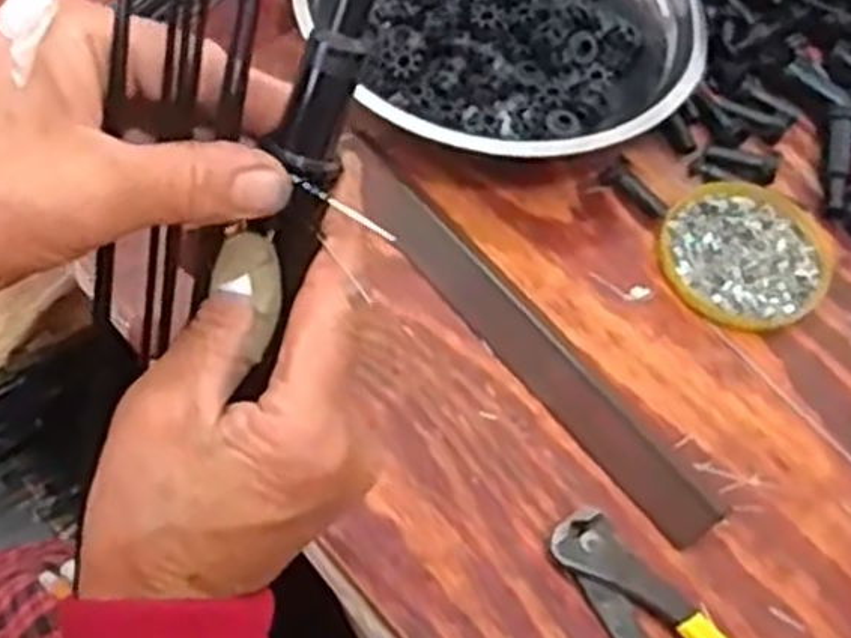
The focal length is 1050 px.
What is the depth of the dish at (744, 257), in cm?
55.2
